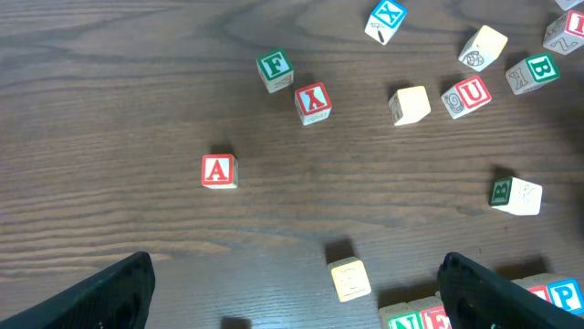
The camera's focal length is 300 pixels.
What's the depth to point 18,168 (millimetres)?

319

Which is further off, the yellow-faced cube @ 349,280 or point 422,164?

point 422,164

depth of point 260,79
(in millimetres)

342

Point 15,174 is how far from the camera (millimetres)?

317

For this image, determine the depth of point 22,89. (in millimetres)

336

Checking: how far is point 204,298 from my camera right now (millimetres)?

295

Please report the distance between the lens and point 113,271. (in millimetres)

78

